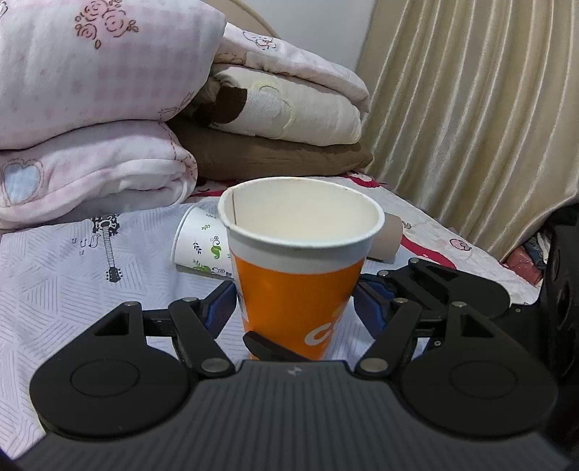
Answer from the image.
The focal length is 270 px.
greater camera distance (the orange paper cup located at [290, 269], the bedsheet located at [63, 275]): the bedsheet
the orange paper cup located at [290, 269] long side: 96 mm
